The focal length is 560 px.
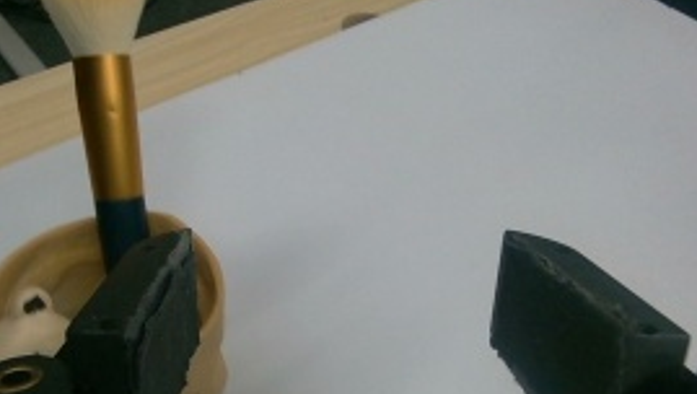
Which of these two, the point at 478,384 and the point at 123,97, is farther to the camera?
the point at 478,384

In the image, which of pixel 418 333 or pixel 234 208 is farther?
pixel 234 208

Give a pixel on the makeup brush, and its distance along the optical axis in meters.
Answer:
(102, 107), 0.169 meters

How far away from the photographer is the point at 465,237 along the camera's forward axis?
32.4cm

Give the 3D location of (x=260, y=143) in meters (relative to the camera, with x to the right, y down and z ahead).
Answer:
(-0.054, -0.032, 0.343)

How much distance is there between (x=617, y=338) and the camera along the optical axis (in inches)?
2.85

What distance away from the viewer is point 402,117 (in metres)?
0.384

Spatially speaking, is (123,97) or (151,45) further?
(151,45)

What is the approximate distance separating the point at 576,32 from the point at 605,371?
1.569ft

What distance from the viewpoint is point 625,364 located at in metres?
0.072

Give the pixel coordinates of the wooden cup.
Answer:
[27, 301]

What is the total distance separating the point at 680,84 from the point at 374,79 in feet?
0.818

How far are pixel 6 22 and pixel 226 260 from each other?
1.472 m

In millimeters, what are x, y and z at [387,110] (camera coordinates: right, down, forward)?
(25, -57, 386)

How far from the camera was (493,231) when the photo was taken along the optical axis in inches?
13.02

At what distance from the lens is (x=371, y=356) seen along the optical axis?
0.863ft

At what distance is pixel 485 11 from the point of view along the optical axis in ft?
1.625

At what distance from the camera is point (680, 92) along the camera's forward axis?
0.463 meters

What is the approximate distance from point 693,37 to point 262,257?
0.447 meters
